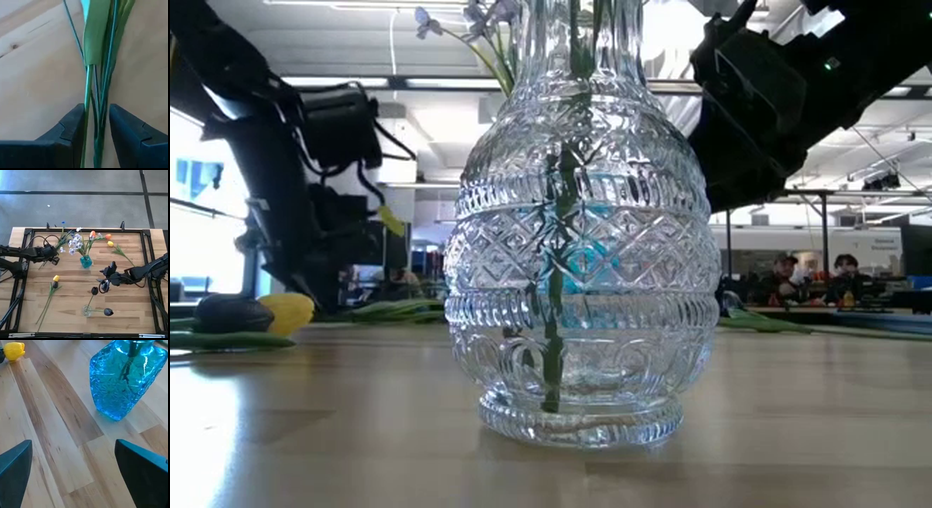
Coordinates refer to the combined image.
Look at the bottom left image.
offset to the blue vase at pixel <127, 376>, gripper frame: right: 58 mm, up: 39 mm, forward: 76 mm
